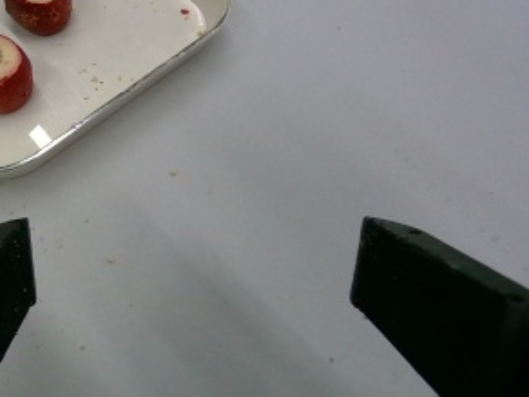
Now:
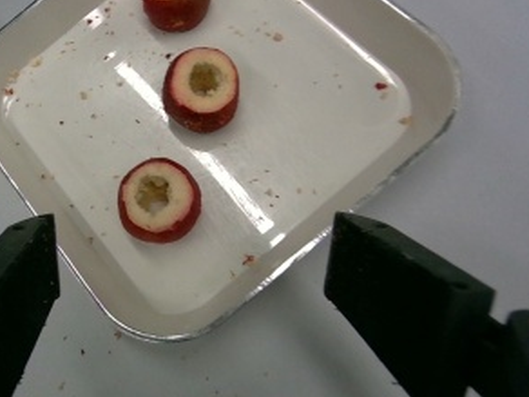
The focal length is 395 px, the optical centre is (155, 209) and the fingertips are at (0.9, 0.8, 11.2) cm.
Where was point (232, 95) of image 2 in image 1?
out of view
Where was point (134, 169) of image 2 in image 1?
out of view
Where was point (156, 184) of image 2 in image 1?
out of view
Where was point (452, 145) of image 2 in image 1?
[235, 53]
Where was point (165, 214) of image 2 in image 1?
out of view
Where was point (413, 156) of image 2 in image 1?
[198, 40]
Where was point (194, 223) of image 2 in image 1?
[28, 98]
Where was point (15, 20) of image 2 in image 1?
out of view
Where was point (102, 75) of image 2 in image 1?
out of view
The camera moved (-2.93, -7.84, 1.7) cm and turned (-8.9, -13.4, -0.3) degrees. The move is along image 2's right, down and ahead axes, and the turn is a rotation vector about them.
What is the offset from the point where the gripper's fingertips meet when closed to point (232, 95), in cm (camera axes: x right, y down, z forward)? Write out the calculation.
In image 1: out of view, so can't triangulate
Estimated depth ~ 14.1 cm
Right of the camera = (x - centre x) * depth / focal length = (232 - 155) * 14.1 / 395 = 2.7 cm
Down from the camera = (y - centre y) * depth / focal length = (95 - 209) * 14.1 / 395 = -4.1 cm
From the fingertips = (right, down, depth) - fingertips = (2.7, -4.1, 14.1) - (0.9, 0.8, 11.2) = (1.8, -4.9, 2.9) cm
Between the fingers? no
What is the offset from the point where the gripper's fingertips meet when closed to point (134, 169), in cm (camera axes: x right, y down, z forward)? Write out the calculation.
In image 1: out of view, so can't triangulate
Estimated depth ~ 14.0 cm
Right of the camera = (x - centre x) * depth / focal length = (134 - 155) * 14.0 / 395 = -0.7 cm
Down from the camera = (y - centre y) * depth / focal length = (169 - 209) * 14.0 / 395 = -1.4 cm
From the fingertips = (right, down, depth) - fingertips = (-0.7, -1.4, 14.0) - (0.9, 0.8, 11.2) = (-1.6, -2.2, 2.8) cm
Between the fingers? no
